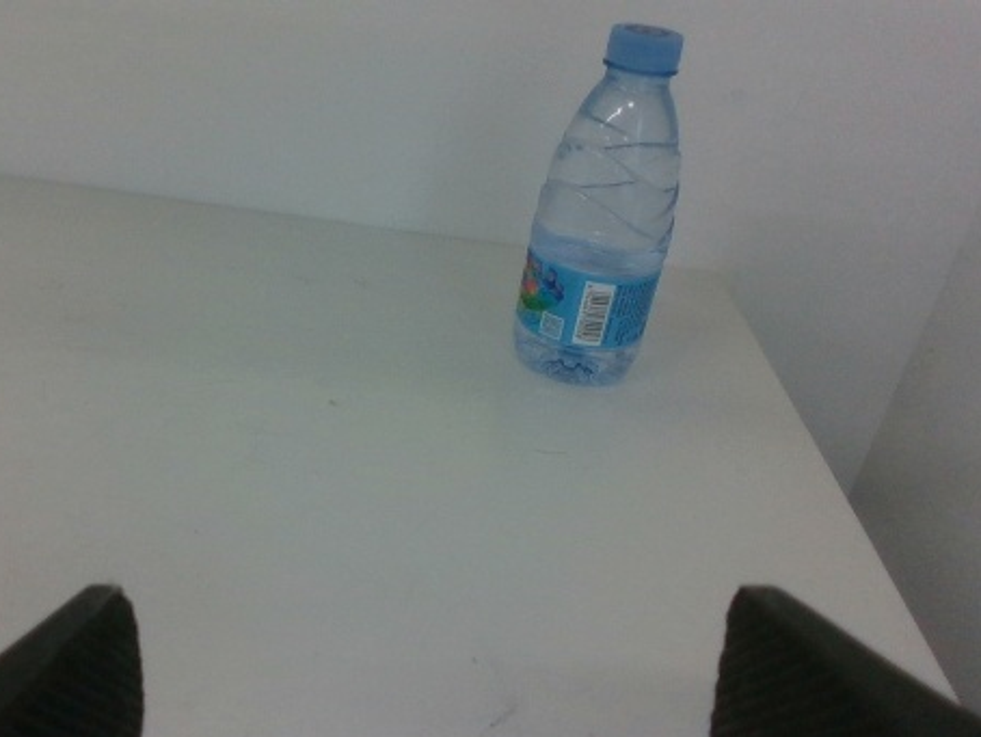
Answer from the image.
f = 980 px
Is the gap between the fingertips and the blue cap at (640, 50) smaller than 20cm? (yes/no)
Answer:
No.
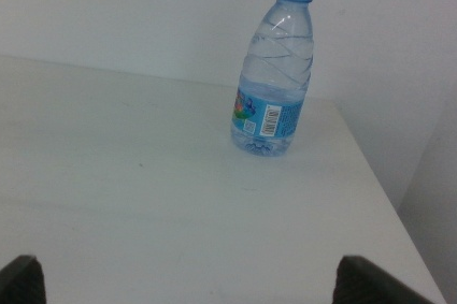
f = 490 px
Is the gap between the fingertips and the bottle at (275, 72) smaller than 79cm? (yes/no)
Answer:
Yes.
